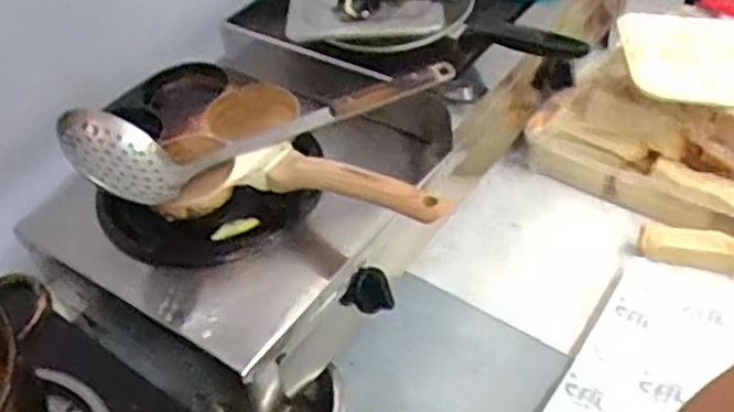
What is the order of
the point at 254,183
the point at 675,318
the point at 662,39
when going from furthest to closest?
the point at 662,39 → the point at 675,318 → the point at 254,183

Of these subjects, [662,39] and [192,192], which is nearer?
[192,192]

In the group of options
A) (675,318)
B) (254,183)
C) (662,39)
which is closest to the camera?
(254,183)

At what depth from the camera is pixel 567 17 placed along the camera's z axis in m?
1.009

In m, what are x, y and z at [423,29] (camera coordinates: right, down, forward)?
(0.060, -0.187, 0.767)

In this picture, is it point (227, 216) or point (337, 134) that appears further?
point (337, 134)

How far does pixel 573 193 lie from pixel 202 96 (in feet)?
1.443

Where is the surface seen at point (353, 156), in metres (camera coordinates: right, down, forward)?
(-0.014, -0.050, 0.748)

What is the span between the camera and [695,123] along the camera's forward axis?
2.476 ft

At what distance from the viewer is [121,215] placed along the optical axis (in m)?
0.661

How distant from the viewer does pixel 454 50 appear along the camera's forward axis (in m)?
0.779

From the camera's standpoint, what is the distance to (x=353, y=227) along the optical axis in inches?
31.10

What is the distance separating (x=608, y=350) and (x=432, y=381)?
6.67 inches

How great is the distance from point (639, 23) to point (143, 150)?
523 mm

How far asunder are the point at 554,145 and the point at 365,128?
0.240 m

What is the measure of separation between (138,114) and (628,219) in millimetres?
547

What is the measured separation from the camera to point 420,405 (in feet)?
2.268

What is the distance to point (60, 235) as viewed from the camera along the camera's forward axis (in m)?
0.654

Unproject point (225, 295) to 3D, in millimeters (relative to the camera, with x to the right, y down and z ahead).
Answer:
(-126, 80, 647)

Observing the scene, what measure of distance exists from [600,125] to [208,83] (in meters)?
0.425

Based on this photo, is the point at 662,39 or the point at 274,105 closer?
the point at 274,105

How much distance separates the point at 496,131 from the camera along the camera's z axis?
89.5cm

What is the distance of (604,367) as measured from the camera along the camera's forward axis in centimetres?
67.4
